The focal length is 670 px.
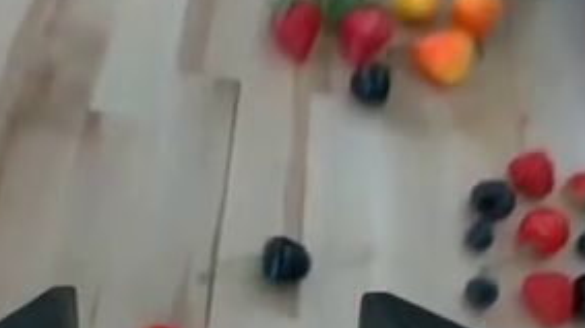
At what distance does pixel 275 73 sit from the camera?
440 mm

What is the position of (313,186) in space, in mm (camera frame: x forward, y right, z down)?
(388, 10, 13)

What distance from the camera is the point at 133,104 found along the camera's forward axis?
0.396m

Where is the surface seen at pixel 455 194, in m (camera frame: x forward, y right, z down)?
(0.410, 0.091, 0.019)

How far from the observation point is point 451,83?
465 millimetres

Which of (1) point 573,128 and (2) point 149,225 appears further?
(1) point 573,128

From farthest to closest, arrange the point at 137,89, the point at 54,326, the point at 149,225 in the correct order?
the point at 137,89
the point at 149,225
the point at 54,326

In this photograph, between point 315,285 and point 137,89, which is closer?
point 315,285

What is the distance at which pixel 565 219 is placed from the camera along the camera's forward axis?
0.393 meters

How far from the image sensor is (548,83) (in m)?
0.493

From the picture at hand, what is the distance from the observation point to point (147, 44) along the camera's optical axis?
0.429 metres

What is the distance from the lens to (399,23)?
19.62 inches

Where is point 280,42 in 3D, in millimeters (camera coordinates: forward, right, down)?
(449, -10, -79)

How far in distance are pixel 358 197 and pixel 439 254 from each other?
0.173 feet

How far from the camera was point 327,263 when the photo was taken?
1.180ft

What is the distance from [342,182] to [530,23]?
22.4cm

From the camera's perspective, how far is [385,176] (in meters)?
0.407

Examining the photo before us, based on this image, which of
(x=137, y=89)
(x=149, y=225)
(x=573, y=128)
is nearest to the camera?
(x=149, y=225)

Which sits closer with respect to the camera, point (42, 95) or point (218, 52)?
point (42, 95)

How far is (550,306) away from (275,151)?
0.163 meters

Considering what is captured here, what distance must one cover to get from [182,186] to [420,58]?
0.628ft

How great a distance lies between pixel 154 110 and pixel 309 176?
0.326 feet

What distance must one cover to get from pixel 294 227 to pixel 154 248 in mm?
78
